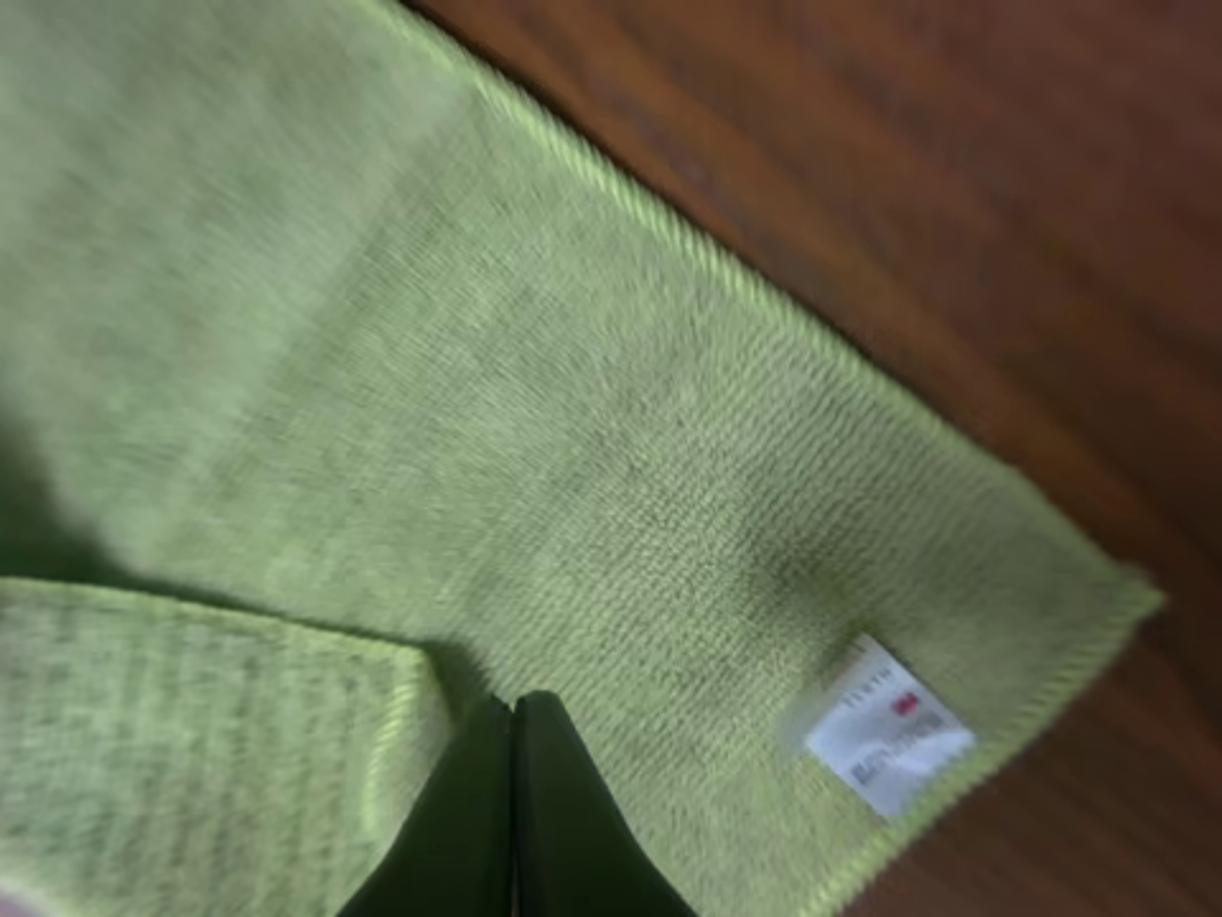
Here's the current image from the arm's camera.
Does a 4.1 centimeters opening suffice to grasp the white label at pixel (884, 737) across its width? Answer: yes
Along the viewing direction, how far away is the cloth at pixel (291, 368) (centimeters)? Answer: 16.7 centimeters
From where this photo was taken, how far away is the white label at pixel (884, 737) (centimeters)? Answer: 14.0 centimeters
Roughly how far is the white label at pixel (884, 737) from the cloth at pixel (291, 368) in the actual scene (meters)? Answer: 0.129 meters
